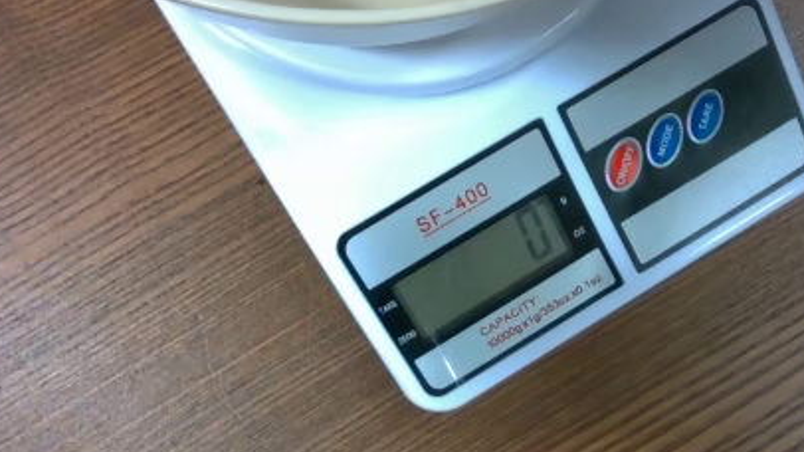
Input: From the display, which vertical direction in the image leads to the red button? Say up or down.
Output: up
Input: Hey, how would you shift the scale at x=513, y=163 so it ends up where the display at x=519, y=244 is? Use the camera's left/right, up/down and forward/back. Report lengths in inches.
Output: right 0.1in; down 0.9in; forward 0.2in
Input: if the fingers only open to 1.7in, is the display too wide for them?
Output: no
